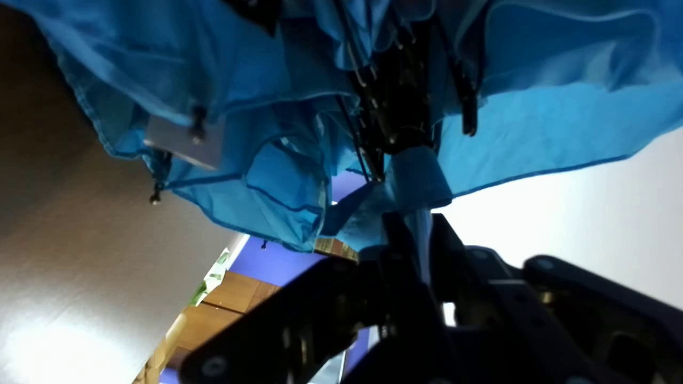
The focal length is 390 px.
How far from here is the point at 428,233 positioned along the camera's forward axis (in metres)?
0.146

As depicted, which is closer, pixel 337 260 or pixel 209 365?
pixel 209 365

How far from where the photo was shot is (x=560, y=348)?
3.05 inches

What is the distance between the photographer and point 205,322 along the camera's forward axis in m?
4.252

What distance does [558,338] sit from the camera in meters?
0.081

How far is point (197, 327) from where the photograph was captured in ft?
13.793

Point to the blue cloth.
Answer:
(534, 127)

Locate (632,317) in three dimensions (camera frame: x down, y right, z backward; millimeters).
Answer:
(30, 71, -96)

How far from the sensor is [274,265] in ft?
15.754

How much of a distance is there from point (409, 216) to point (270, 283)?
4.732m

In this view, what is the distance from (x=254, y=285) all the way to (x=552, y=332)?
481.5cm

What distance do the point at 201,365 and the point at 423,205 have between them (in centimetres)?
9.4

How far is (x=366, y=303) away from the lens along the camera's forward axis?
122mm

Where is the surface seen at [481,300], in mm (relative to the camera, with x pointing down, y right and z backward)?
(28, 36, -104)

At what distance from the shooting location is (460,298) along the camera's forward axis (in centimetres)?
12.8
